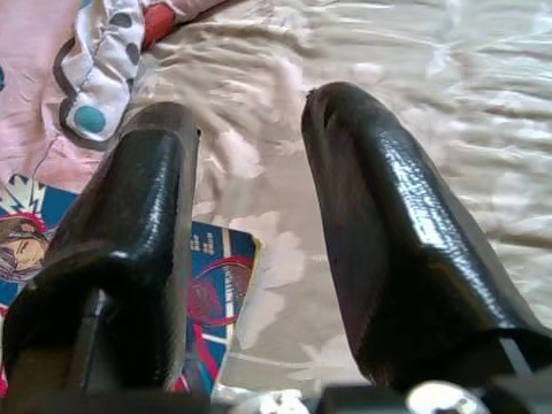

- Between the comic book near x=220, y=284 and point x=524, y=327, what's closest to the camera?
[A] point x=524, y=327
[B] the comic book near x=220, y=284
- [A]
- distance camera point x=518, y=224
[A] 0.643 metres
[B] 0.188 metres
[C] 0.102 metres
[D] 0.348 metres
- [D]
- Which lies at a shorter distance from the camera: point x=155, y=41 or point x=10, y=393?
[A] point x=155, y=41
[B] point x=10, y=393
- [B]
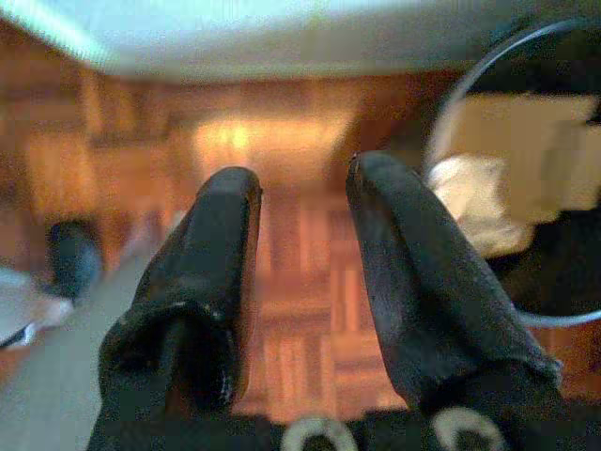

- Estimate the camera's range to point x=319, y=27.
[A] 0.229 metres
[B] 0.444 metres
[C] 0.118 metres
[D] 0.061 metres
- [B]
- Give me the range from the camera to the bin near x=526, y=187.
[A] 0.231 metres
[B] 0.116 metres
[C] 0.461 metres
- [C]
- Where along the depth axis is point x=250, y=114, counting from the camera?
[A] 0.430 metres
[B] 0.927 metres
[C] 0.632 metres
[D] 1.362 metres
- [C]
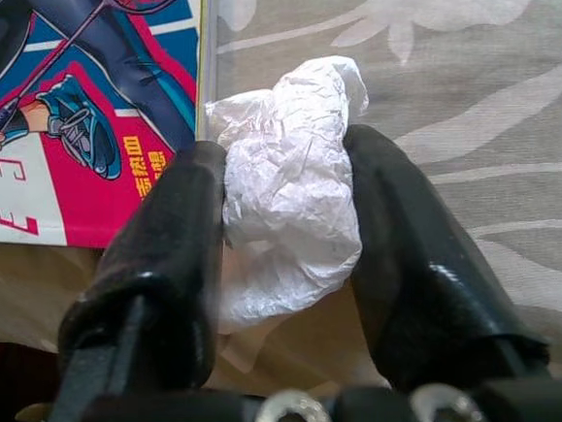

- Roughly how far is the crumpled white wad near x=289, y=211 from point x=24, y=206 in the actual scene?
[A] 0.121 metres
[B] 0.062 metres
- [A]
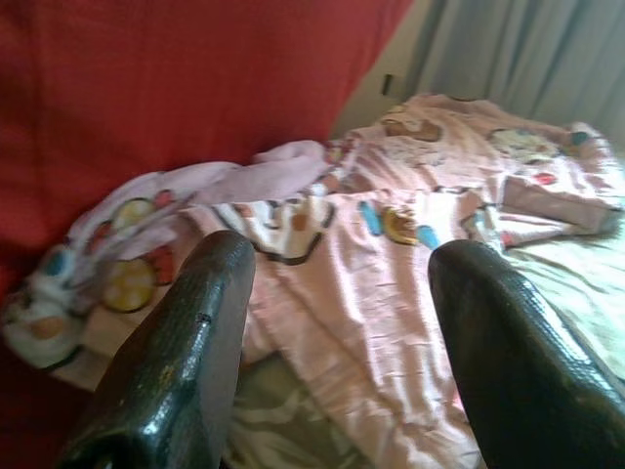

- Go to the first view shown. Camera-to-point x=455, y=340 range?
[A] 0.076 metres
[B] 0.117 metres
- [A]
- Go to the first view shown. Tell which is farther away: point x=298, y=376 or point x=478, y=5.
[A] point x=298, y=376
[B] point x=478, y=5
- [B]
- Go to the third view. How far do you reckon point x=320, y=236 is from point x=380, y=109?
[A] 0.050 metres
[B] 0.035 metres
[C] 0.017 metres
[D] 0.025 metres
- [A]
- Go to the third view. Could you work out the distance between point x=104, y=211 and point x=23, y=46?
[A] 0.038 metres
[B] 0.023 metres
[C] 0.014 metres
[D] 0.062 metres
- [D]
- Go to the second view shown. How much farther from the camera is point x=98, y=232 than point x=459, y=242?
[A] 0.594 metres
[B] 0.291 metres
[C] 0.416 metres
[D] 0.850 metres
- [A]
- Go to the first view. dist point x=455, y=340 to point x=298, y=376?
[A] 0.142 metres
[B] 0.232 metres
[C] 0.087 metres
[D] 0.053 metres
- [B]
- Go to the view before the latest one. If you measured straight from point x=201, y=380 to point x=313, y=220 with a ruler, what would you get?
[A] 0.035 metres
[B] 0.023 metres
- [A]
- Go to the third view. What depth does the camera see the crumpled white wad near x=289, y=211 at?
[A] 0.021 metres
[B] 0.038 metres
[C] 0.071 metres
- [C]
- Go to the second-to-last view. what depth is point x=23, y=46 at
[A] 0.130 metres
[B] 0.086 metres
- [A]
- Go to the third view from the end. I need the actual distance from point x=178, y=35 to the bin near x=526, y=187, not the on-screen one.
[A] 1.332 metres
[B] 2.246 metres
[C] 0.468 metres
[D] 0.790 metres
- [C]
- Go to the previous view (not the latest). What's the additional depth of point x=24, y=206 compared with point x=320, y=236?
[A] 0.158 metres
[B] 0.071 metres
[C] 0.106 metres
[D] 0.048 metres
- [B]
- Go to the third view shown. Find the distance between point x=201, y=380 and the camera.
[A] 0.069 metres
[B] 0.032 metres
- [A]
